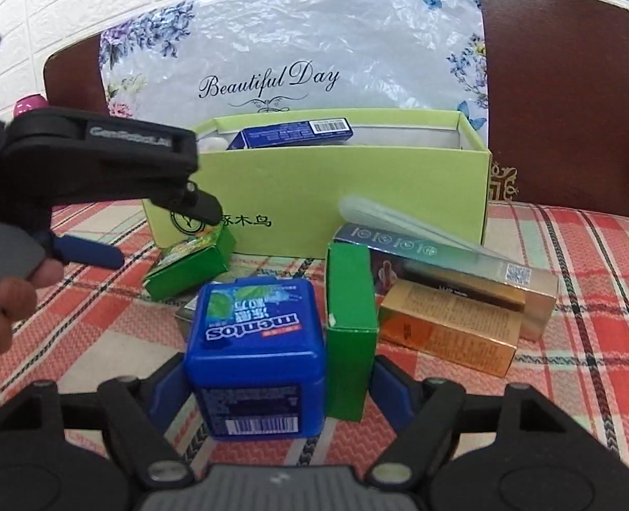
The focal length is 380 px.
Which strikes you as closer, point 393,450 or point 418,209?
point 393,450

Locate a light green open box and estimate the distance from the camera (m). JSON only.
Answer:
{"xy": [381, 183], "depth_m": 0.246}

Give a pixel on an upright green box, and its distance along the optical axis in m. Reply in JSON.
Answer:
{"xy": [350, 327], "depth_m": 0.119}

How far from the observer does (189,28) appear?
0.38 meters

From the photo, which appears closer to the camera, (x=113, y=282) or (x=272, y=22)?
(x=113, y=282)

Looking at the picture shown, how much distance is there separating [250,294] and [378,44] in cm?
32.0

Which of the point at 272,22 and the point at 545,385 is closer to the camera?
the point at 545,385

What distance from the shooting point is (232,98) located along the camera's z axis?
0.41m

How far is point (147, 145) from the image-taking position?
5.57 inches

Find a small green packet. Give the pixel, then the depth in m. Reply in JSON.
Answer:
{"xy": [191, 265], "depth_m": 0.247}

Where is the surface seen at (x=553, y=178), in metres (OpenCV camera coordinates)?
(0.263, -0.086, 0.354)

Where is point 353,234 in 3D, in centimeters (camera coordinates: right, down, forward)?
(2.5, -1.3, 24.4)

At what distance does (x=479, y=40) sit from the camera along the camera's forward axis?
0.31 metres

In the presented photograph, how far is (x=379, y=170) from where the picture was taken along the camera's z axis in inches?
9.52

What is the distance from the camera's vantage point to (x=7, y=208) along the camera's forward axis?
12.2 cm

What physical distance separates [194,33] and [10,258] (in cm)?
36.7

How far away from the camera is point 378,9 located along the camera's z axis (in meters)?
0.33

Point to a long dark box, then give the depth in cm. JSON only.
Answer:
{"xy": [432, 257], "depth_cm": 22.0}

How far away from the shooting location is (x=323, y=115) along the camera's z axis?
382 millimetres

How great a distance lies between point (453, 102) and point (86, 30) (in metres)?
0.53

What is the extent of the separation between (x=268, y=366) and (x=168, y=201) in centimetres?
10.8
